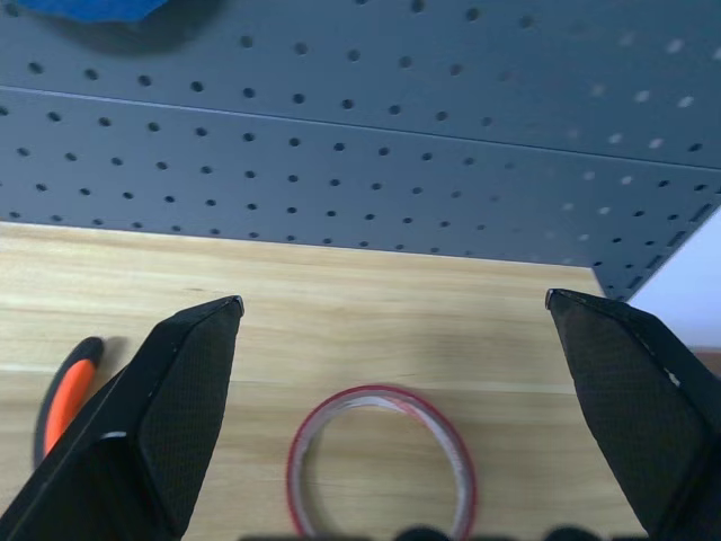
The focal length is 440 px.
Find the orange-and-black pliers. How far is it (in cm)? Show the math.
Location: (71, 383)
Endpoints: (33, 461), (95, 337)
Span in the image = sqrt((95 - 33)**2 + (461 - 337)**2) = 139 px
Real span ~ 6.0 cm
Distance = focal length * real span / span in the image = 440 * 6.0 / 139 = 19.0 cm
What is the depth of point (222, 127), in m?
0.232
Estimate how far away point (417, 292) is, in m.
0.292
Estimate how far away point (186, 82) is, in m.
0.212
